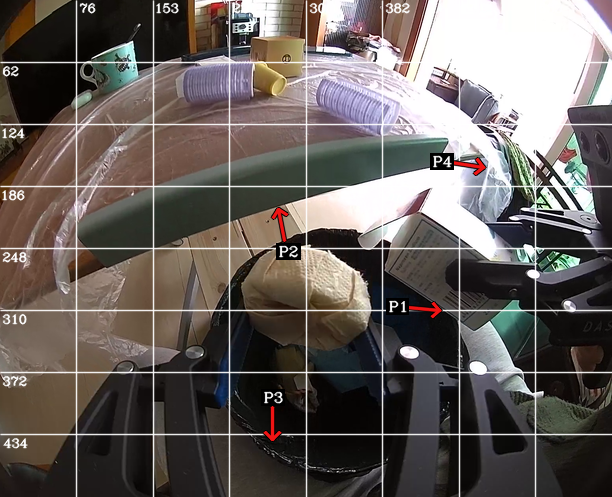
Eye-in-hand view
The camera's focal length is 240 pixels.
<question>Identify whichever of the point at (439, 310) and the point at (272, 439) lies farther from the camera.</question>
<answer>point at (439, 310)</answer>
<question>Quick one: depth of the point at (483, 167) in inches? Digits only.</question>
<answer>12.7</answer>
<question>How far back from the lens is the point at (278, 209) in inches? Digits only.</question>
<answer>22.6</answer>
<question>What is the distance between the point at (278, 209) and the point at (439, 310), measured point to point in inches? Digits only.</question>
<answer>17.2</answer>
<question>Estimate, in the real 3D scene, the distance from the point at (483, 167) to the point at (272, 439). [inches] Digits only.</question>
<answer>18.9</answer>
